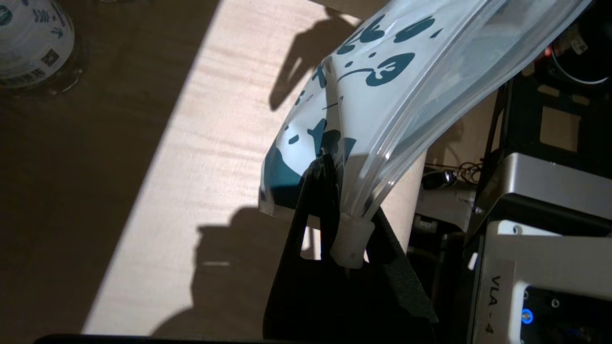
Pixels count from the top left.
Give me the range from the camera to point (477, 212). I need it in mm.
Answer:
406
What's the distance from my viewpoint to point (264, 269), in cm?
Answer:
22.1
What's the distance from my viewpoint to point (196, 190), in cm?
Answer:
22.2
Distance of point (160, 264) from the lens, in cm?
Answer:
20.8
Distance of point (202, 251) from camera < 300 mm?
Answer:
yes
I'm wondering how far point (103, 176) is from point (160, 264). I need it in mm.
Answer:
73
